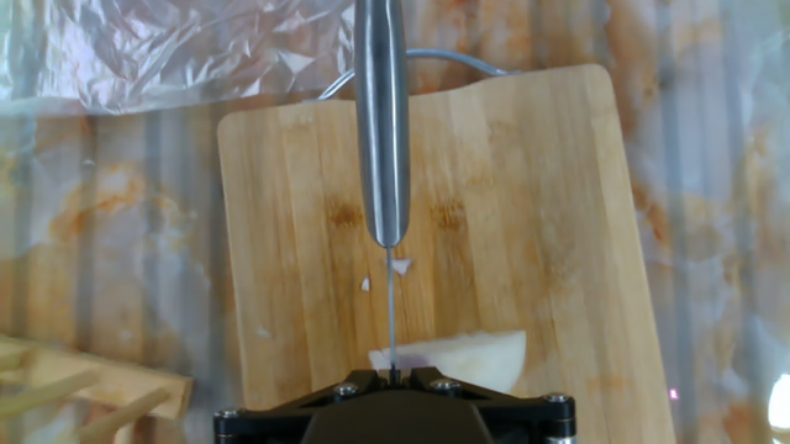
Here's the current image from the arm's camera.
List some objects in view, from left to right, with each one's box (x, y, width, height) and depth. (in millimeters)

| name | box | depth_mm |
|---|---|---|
| wooden rack | [0, 335, 193, 109] | 322 |
| wooden cutting board | [220, 65, 454, 378] | 326 |
| white onion piece | [369, 332, 157, 61] | 310 |
| white onion piece | [393, 259, 21, 17] | 324 |

